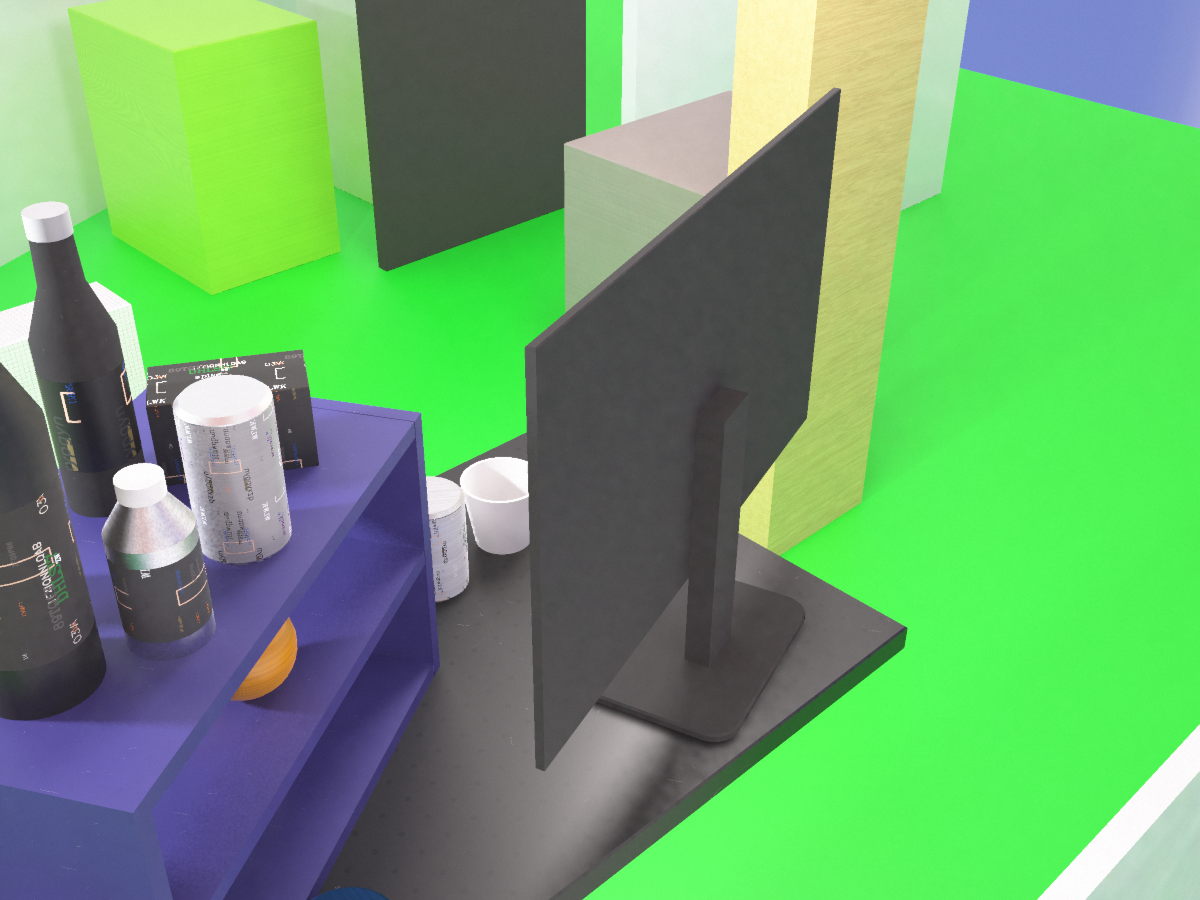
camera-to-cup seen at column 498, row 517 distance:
1.40 m
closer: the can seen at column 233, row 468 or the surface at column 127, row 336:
the can seen at column 233, row 468
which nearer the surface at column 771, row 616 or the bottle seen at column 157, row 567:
the bottle seen at column 157, row 567
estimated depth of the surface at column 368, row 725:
1.19 m
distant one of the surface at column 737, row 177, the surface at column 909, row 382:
the surface at column 909, row 382
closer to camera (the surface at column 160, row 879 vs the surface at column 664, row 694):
the surface at column 160, row 879
